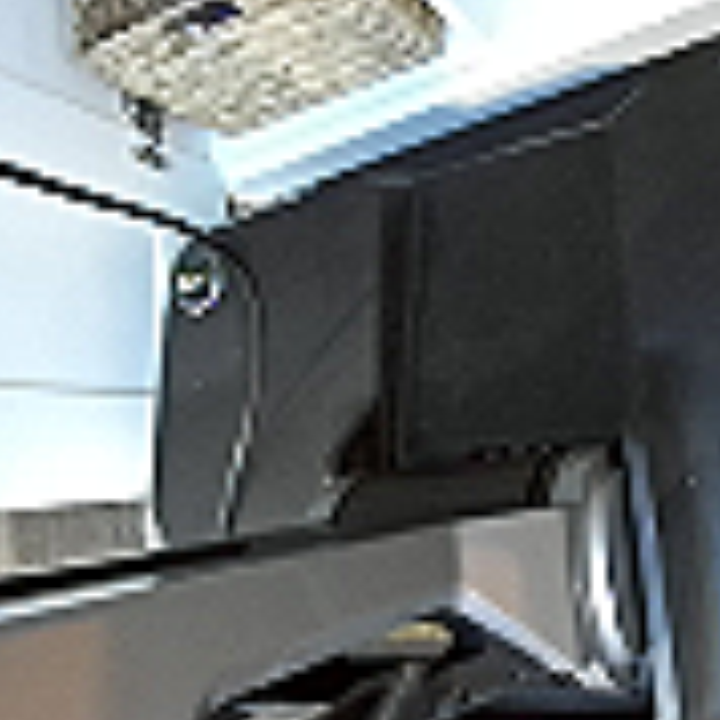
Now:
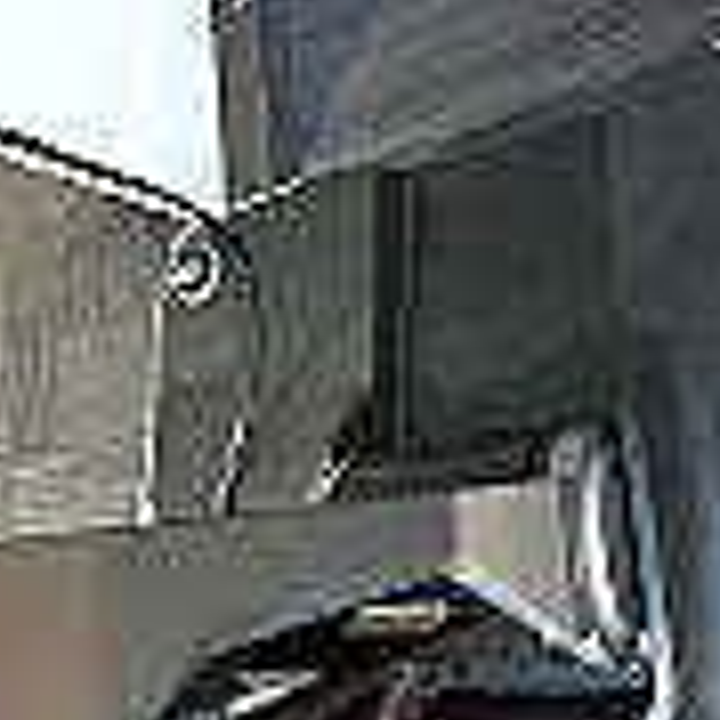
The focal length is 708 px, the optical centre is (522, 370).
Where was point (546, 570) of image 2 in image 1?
[548, 596]
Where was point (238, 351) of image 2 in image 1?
[240, 359]
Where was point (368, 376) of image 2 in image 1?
[372, 388]
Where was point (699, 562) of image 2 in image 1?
[704, 585]
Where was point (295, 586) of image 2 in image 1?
[303, 631]
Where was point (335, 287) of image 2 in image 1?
[339, 298]
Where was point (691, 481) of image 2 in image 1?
[697, 503]
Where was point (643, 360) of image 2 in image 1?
[649, 379]
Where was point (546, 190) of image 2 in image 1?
[552, 203]
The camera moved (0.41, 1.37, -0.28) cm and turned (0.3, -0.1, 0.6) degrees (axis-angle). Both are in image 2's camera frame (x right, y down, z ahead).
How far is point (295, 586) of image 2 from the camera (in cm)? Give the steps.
In image 1: (303, 631)
Lens distortion: small
With the camera's turn undone = (303, 631) rotated by (-0.3, 0.1, -0.6) degrees = (307, 637)
Disparity in y = 637 - 586 = 51 px
Pixels from centre = 637 - 370 = 267 px
Depth = (focal length * move down - pixels from centre * move ahead) / disparity = (708 * 1.37 - 267 * (-0.28)) / 51 = (969.96 - (-74.76)) / 51 = 1044.72 / 51 = 20.5 cm
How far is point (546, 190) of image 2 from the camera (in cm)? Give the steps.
In image 1: (552, 203)
Lens distortion: small
With the camera's turn undone = (552, 203) rotated by (-0.3, 0.1, -0.6) degrees = (551, 207)
Disparity in y = 207 - 190 = 17 px
Pixels from centre = 207 - 370 = -163 px
Depth = (focal length * move down - pixels from centre * move ahead) / disparity = (708 * 1.37 - (-163) * (-0.28)) / 17 = (969.96 - 45.64) / 17 = 924.32 / 17 = 54.4 cm
